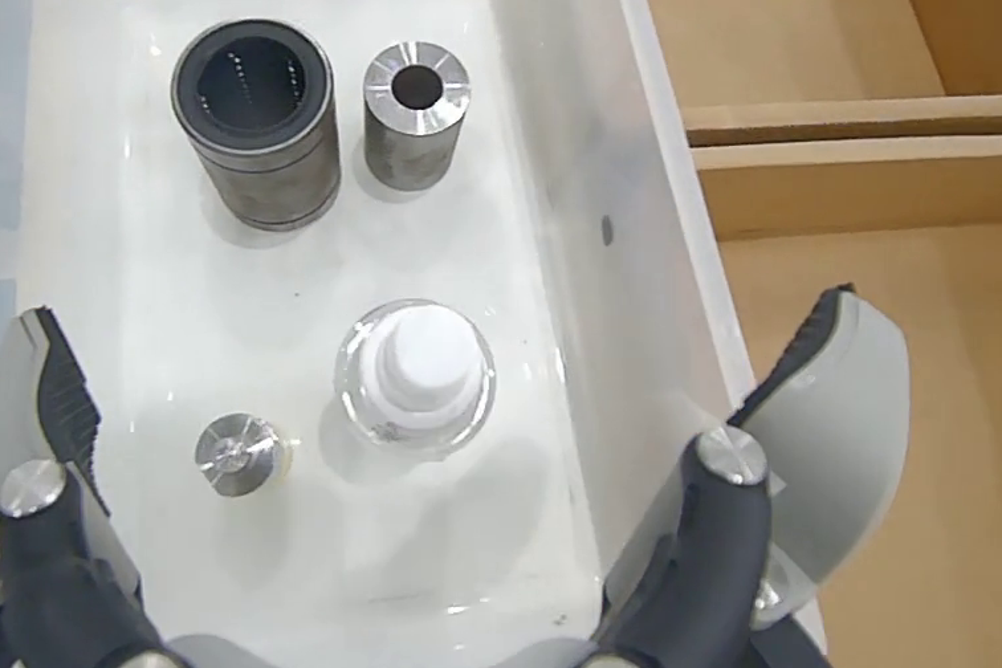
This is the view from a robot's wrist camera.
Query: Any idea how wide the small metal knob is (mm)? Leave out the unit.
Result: 24
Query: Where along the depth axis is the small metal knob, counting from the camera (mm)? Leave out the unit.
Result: 191
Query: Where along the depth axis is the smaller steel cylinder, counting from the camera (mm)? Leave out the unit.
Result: 220
